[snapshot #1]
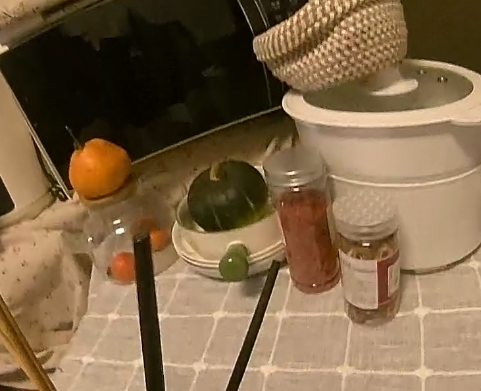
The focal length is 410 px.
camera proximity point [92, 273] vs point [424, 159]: point [424, 159]
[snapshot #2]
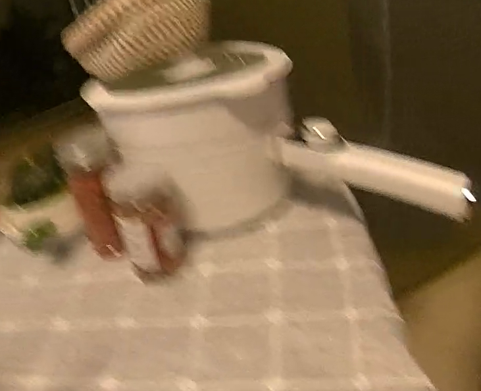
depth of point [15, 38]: 51.4 cm
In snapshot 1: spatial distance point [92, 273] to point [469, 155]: 52.6 cm
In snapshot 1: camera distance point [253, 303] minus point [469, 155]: 10.0 cm
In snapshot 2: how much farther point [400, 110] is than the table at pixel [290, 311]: 15.0 cm
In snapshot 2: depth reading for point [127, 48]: 39.7 cm
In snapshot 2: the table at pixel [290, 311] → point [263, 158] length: 16.1 cm
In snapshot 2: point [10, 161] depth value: 58.6 cm
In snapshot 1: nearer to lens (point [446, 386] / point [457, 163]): point [446, 386]
